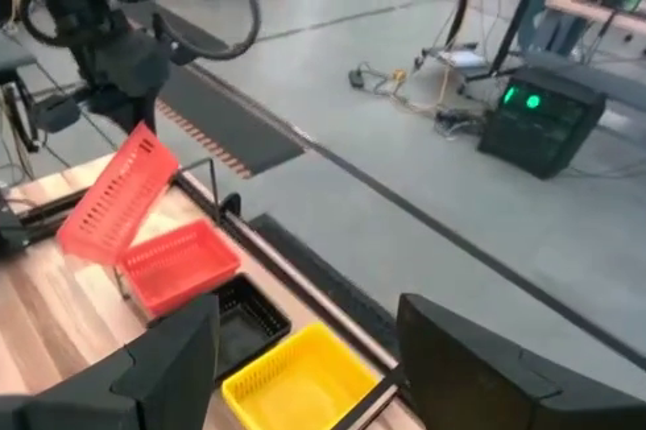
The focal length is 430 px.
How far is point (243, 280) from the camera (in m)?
0.619
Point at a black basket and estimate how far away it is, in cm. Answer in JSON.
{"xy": [255, 323], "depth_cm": 62.6}
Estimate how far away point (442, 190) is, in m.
2.496
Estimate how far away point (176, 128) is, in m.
2.831
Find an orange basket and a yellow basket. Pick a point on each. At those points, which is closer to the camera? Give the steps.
Orange basket: pixel (96, 235), depth ≈ 44.1 cm
Yellow basket: pixel (293, 393), depth ≈ 55.2 cm
Compare the depths: 44.1 < 55.2
Closer to the camera: orange basket
